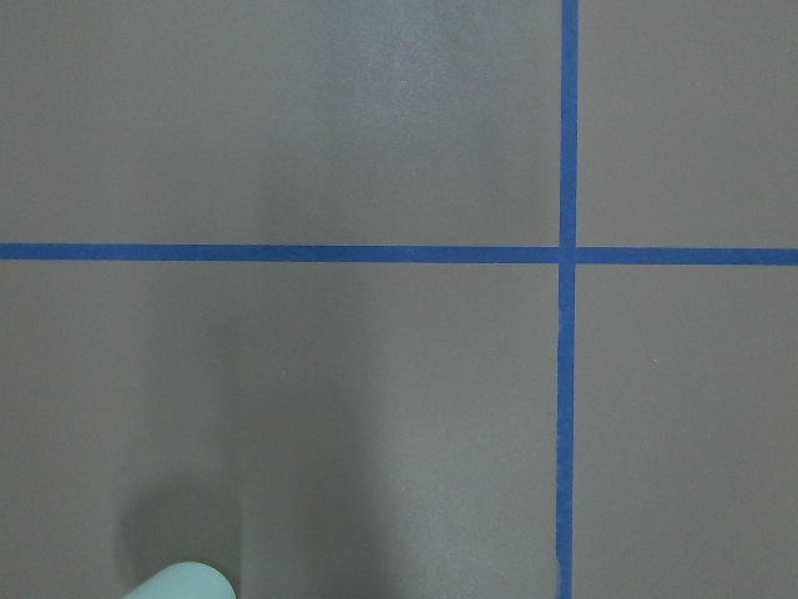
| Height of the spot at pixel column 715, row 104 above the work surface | 0.00 metres |
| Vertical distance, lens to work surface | 0.35 metres |
